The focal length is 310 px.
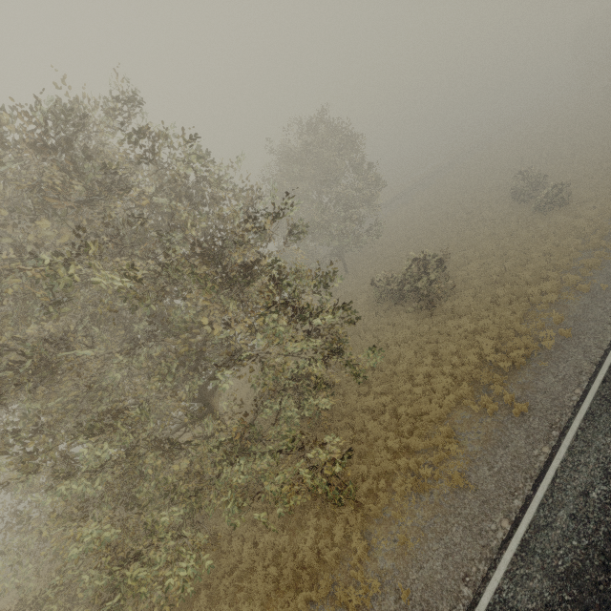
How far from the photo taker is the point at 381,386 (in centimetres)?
1588

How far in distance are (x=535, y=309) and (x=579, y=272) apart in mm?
3909

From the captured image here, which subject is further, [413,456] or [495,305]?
[495,305]

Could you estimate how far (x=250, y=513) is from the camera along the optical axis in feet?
41.2

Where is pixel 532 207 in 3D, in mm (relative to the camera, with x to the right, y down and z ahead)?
(18439, -7958, 24844)

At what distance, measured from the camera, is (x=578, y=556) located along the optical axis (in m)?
7.79

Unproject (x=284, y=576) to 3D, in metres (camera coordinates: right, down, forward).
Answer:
(-0.69, 8.72, 9.84)

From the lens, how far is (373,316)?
21625 millimetres

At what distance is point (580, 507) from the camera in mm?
8555

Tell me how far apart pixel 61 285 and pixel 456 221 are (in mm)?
31534

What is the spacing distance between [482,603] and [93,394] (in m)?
11.4

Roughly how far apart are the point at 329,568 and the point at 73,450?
23.5m

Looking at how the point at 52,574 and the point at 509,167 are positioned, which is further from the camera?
the point at 509,167

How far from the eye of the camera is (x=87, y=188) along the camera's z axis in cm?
654

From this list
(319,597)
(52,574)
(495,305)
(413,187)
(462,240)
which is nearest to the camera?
(319,597)

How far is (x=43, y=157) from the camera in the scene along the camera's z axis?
20.3 feet

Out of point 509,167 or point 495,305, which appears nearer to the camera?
point 495,305

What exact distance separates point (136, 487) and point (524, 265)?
2364cm

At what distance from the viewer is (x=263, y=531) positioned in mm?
11922

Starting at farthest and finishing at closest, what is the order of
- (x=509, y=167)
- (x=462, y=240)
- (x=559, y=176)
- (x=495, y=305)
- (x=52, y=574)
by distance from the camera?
(x=509, y=167) → (x=559, y=176) → (x=462, y=240) → (x=495, y=305) → (x=52, y=574)

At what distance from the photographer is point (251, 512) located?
12.6 m
